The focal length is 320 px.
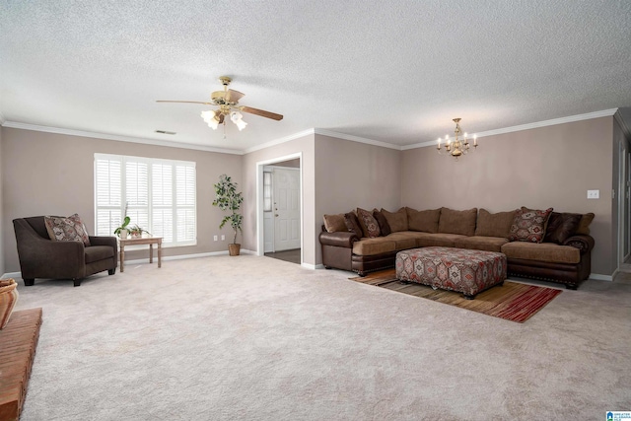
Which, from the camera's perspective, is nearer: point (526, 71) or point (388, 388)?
point (388, 388)

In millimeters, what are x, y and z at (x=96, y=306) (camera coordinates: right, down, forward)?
(-2482, 1082, 3613)

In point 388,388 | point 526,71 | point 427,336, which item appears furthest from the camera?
point 526,71

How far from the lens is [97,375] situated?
84.1 inches

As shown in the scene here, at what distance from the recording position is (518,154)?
18.7 ft

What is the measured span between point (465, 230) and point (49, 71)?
652 centimetres

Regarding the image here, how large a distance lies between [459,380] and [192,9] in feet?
10.0

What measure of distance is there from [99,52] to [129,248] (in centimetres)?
434

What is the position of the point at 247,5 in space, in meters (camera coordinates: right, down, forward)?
(-0.46, -1.40, 2.18)

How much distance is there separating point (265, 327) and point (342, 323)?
2.37 ft

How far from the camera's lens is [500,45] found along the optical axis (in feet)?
9.10

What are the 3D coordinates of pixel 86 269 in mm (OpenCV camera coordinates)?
(-3300, 852, 4598)

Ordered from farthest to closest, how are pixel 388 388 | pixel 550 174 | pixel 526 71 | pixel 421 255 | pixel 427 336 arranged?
1. pixel 550 174
2. pixel 421 255
3. pixel 526 71
4. pixel 427 336
5. pixel 388 388

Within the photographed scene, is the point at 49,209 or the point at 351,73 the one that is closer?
the point at 351,73

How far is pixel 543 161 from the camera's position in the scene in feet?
17.7

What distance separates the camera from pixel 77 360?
7.68 ft

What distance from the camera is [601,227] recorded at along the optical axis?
477 cm

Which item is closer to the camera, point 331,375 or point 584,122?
point 331,375

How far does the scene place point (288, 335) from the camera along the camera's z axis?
9.08 ft

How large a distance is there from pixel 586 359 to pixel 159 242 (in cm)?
602

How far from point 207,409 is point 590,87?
5011 millimetres

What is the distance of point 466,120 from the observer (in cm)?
528

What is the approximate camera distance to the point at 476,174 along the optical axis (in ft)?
20.6
